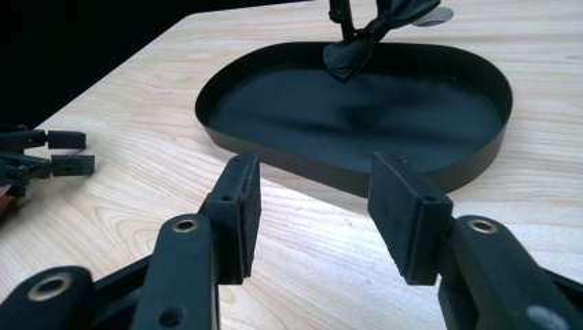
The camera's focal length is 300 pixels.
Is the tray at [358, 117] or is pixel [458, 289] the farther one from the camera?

The tray at [358, 117] lies farther out.

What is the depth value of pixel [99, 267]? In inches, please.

It's 9.7 in away.

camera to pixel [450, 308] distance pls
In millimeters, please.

About 67 mm from the camera.

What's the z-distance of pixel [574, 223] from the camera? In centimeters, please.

16.5 cm from the camera.

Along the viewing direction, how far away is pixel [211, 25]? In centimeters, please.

It's roughly 58.6 cm from the lens.

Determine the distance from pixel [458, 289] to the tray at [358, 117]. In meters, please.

Best guess: 0.219 m.

